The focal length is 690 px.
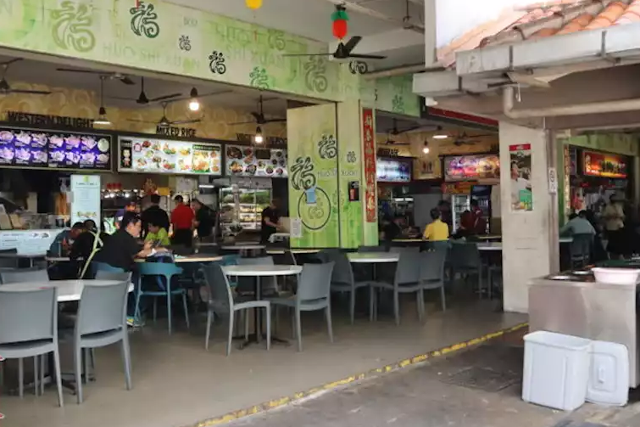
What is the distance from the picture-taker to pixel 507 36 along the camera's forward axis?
232 inches

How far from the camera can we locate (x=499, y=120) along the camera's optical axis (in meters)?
7.45

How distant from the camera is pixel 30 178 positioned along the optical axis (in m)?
12.1

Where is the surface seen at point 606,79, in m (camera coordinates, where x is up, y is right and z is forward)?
(1.23, 2.63, 6.13)

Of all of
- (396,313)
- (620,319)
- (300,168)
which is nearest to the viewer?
(620,319)

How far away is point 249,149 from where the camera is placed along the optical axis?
47.7ft

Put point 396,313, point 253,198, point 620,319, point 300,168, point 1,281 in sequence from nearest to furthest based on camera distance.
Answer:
point 620,319 < point 1,281 < point 396,313 < point 300,168 < point 253,198

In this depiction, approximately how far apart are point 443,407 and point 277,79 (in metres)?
6.05

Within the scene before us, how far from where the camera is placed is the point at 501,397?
529 centimetres

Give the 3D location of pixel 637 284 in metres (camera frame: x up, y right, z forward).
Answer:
(-0.56, 2.50, 5.30)

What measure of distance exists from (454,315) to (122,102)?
7.52 m

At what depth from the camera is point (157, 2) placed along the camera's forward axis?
8330 mm

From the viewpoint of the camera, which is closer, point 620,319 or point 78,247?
point 620,319

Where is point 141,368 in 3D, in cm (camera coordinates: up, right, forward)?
(-138, -157, 633)

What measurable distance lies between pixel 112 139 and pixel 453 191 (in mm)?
10148

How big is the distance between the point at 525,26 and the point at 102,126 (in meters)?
8.34

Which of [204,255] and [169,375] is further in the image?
[204,255]

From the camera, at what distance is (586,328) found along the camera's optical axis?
535 cm

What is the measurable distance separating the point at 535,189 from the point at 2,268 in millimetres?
6264

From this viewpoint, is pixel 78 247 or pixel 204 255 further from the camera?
pixel 204 255

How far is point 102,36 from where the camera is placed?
7.77m

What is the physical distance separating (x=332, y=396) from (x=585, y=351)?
6.38 ft

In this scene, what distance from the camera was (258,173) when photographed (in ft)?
48.4
